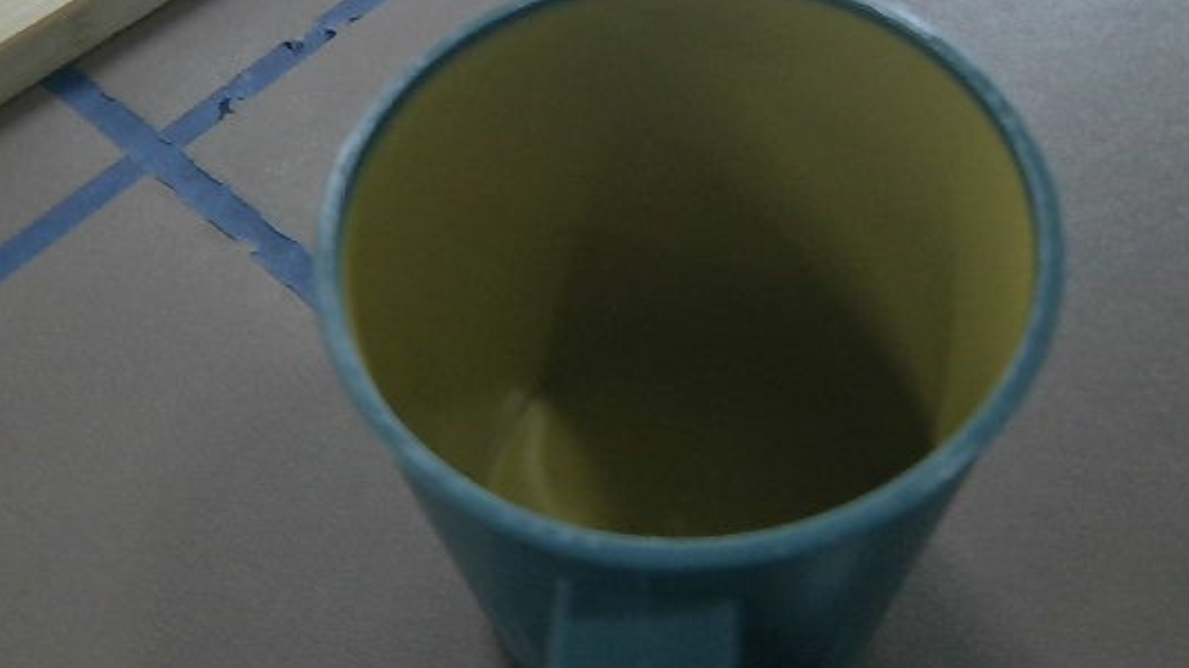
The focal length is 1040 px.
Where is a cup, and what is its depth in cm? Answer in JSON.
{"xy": [735, 464], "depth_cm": 19.0}
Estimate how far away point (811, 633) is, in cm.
12.2
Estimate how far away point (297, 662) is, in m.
0.181
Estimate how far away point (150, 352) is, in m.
0.225
